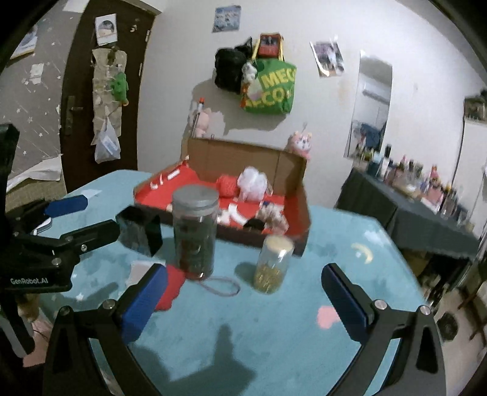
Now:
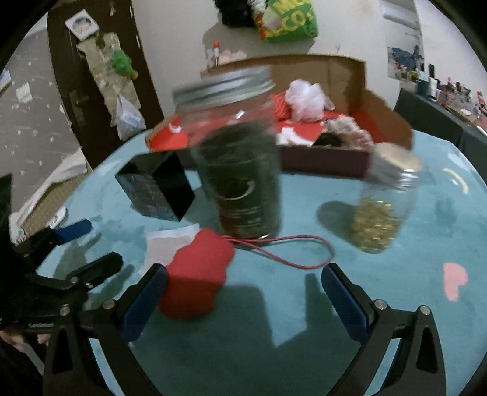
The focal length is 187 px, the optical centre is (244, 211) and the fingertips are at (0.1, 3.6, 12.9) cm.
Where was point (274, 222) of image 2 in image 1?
[208, 268]
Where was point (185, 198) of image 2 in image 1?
[157, 242]
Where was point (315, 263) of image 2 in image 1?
[228, 294]
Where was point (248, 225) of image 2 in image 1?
[194, 267]
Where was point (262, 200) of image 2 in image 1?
[204, 256]
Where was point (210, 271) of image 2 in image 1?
[170, 289]
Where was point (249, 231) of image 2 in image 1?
[194, 270]
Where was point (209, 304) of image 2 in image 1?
[168, 305]
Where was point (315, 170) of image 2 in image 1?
[241, 242]
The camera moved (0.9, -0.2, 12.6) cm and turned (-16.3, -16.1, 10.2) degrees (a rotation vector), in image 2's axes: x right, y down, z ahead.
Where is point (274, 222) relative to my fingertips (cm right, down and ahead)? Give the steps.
Same point in image 1: (208, 268)
Lens distortion: small
Corrected for the turn = (208, 268) rotated by (16.3, 16.1, -10.2) degrees = (267, 213)
Parallax in y = 213 − 222 = -9 px, too small to triangulate
Estimated depth ≈ 14.6 cm
Right of the camera = (x − centre x) × depth / focal length = (274 − 244) × 14.6 / 187 = 2.3 cm
Down from the camera = (y − centre y) × depth / focal length = (222 − 211) × 14.6 / 187 = 0.9 cm
Offset = (right, down, depth) − fingertips = (2.3, 0.9, 14.6) − (0.1, 3.6, 12.9) = (2.2, -2.7, 1.7) cm
Is that point where the fingertips would close? no
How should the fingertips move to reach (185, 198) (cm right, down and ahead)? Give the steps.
Same point in image 1: (157, 242)
Lens distortion: too large to triangulate
Estimated depth ≈ 19.7 cm
Right of the camera ≈ -6.4 cm
Down from the camera ≈ -1.4 cm
Offset = (right, down, depth) − fingertips = (-6.4, -1.4, 19.7) − (0.1, 3.6, 12.9) = (-6.5, -5.0, 6.8) cm
Is that point where the fingertips would close? no
